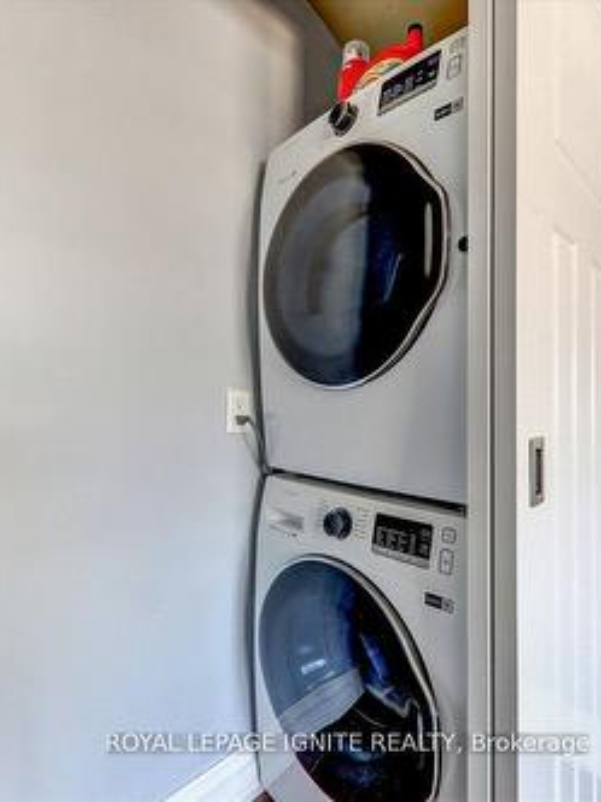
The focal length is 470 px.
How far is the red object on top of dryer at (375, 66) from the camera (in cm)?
113.7
